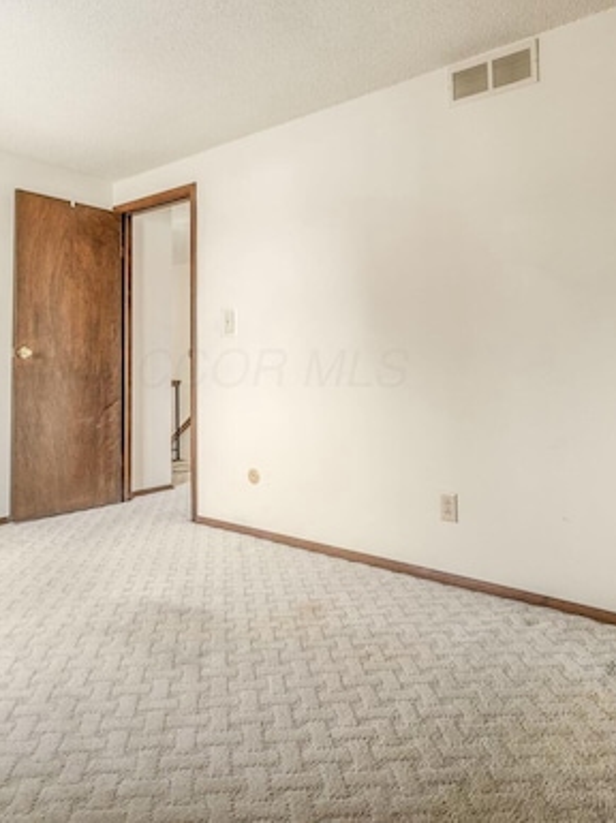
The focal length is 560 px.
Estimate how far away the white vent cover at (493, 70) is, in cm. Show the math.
Edges: (449, 82), (538, 58)
Actual span: about 40.3 cm
Span in pixels = sqrt((538 - 449)^2 + (82 - 58)^2) = 92 px
Distance = focal length * actual span / span in pixels = 560 * 40.3 / 92 = 245.3 cm
